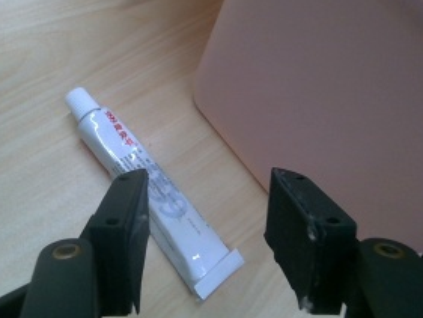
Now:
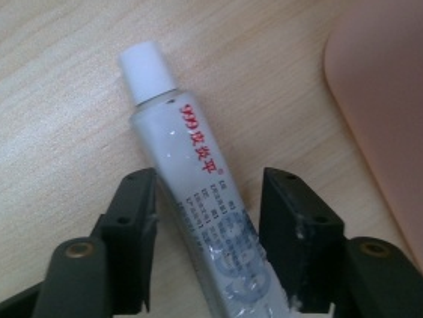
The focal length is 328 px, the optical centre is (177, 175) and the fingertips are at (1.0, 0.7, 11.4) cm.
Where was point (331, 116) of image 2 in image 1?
[204, 126]
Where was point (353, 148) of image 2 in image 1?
[221, 143]
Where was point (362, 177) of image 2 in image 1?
[230, 158]
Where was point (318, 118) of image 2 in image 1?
[196, 128]
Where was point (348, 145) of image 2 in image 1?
[218, 141]
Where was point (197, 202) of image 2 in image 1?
[127, 161]
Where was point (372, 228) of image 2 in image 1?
[244, 187]
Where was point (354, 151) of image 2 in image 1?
[222, 144]
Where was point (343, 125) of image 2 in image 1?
[213, 130]
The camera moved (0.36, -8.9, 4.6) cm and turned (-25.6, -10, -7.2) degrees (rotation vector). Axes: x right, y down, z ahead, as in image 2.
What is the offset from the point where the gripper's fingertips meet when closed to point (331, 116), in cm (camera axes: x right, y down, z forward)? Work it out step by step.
Same point in image 1: (204, 126)
Lens distortion: small
With the camera's turn undone = (204, 126) rotated by (25.6, 10, 7.2) degrees = (293, -43)
Disparity in y = -43 - 116 = -159 px
Pixels from centre = -43 - 175 = -218 px
Depth = (focal length * move down - pixels from centre * move ahead) / disparity = (328 * (-8.9) - (-218) * 4.6) / (-159) = (-2919.2 - (-1002.8)) / (-159) = -1916.4 / (-159) = 12.1 cm
Right of the camera = (x - centre x) * depth / focal length = (331 - 177) * 12.1 / 328 = 5.7 cm
Down from the camera = (y - centre y) * depth / focal length = (116 - 175) * 12.1 / 328 = -2.2 cm
Offset = (right, down, depth) - fingertips = (5.7, -2.2, 12.1) - (1.0, 0.7, 11.4) = (4.7, -2.9, 0.7) cm
Is that point where the fingertips would close? no
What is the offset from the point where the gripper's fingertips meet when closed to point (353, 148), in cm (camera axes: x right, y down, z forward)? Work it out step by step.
Same point in image 1: (221, 143)
Lens distortion: small
With the camera's turn undone = (221, 143) rotated by (25.6, 10, 7.2) degrees = (310, -17)
Disparity in y = -17 - 148 = -165 px
Pixels from centre = -17 - 175 = -192 px
Depth = (focal length * move down - pixels from centre * move ahead) / disparity = (328 * (-8.9) - (-192) * 4.6) / (-165) = (-2919.2 - (-883.2)) / (-165) = -2036 / (-165) = 12.3 cm
Right of the camera = (x - centre x) * depth / focal length = (353 - 177) * 12.3 / 328 = 6.6 cm
Down from the camera = (y - centre y) * depth / focal length = (148 - 175) * 12.3 / 328 = -1.0 cm
Offset = (right, down, depth) - fingertips = (6.6, -1.0, 12.3) - (1.0, 0.7, 11.4) = (5.6, -1.7, 0.9) cm
Is that point where the fingertips would close? no
